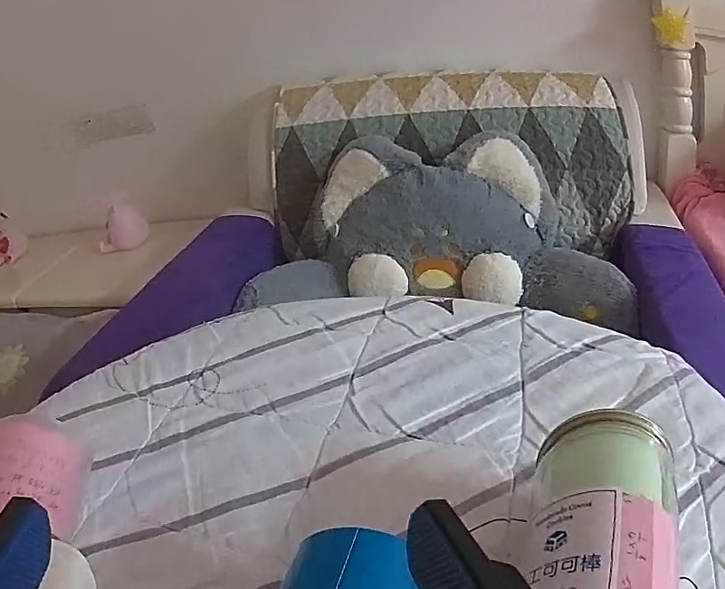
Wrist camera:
Prompt: What is the direct line distance between pixel 656,417 and pixel 214,105 (centimeters)? Answer in a sentence.
Response: As the crow flies, pixel 656,417 to pixel 214,105 is 118.0 centimetres.

Prompt: Depth of pixel 126,19 minus depth of pixel 122,376 (centimeters)? Answer in a sentence.
Response: Compared with pixel 122,376, pixel 126,19 is farther from the lens by 76.7 centimetres.

Prompt: Which has more distance from the camera: pixel 367,556 or pixel 211,494? Answer in a sentence.
Response: Comparing pixel 367,556 and pixel 211,494, the more distant object is pixel 211,494.

Prompt: Pixel 122,376 from pixel 211,494, distance (centimeters)? Answer in a sentence.
Response: distance from pixel 122,376 to pixel 211,494 is roughly 15.1 centimetres

Prompt: Please report the distance between the lens and pixel 214,105. Give it in centimeters. Answer in a sentence.
Response: Pixel 214,105 has a depth from the camera of 123.0 centimetres.

Prompt: depth from camera for pixel 152,419
Give it in centimeters. Answer in a sentence.
Response: In camera coordinates, pixel 152,419 has a depth of 34.1 centimetres.

